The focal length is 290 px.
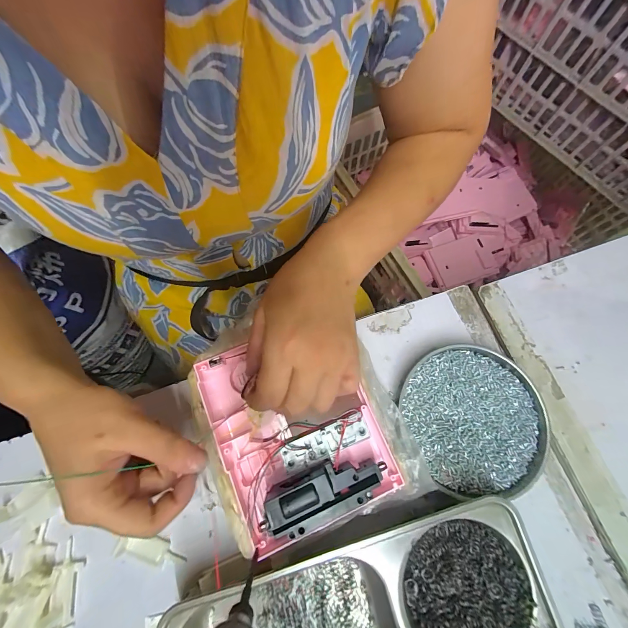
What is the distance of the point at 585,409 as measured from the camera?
28.7 centimetres

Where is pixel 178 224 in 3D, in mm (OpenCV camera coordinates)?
(-94, -62, 204)

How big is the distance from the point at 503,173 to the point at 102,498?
1.11m

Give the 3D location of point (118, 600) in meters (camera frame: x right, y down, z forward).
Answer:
(-0.169, 0.247, 0.251)

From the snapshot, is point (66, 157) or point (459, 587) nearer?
point (66, 157)

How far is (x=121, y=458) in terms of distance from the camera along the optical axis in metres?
0.20

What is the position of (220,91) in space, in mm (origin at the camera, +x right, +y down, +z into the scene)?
(-50, -118, 154)

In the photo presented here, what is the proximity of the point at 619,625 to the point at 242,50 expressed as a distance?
1.647ft

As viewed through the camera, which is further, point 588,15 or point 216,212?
point 588,15

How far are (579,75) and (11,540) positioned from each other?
109.1cm

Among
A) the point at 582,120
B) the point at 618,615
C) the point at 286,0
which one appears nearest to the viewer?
the point at 286,0

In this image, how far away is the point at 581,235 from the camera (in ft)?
3.23

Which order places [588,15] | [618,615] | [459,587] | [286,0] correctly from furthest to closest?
1. [588,15]
2. [618,615]
3. [459,587]
4. [286,0]

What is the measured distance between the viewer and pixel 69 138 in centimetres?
15.0

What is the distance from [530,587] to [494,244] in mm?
787

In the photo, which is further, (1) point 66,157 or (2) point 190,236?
(2) point 190,236

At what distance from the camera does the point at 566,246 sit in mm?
1043

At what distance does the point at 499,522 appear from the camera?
0.756 ft

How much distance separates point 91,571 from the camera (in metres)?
0.25

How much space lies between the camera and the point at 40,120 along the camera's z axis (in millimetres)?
141

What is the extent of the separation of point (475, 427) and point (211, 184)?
1.020 ft

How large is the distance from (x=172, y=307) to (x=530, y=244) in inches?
37.97

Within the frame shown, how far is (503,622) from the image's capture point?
215mm
